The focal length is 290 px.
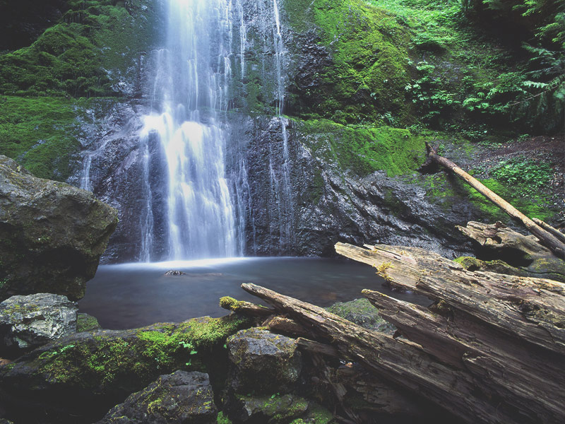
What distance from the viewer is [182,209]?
1007 cm

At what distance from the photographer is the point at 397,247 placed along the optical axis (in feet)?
9.28

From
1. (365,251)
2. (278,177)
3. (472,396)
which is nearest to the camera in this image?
(472,396)

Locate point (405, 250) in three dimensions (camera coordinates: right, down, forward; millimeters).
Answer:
(1205, 377, 2834)

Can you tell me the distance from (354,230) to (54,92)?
469 inches

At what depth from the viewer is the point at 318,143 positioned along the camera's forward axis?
11.3m

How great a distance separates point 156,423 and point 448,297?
2.29 metres

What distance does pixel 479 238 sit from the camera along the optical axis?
5.58 m

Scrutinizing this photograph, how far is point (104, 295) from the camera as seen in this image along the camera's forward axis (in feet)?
18.7

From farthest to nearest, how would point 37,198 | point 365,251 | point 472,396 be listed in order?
point 37,198
point 365,251
point 472,396

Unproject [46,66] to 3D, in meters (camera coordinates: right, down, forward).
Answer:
(-8.84, -5.47, 10.88)

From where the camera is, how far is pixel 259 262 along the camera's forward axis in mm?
9445

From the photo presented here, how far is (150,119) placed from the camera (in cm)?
1104

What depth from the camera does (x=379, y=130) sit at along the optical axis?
12.0 meters

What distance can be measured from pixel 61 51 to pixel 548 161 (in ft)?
58.7

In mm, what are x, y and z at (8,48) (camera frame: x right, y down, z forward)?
(-11793, -7045, 12484)

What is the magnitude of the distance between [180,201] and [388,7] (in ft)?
57.2

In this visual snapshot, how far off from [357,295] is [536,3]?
11668mm

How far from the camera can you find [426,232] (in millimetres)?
9250

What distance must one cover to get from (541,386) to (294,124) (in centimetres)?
1104

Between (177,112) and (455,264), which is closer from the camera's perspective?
(455,264)

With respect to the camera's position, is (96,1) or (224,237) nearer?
(224,237)

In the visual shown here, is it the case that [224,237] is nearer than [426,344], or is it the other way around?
[426,344]
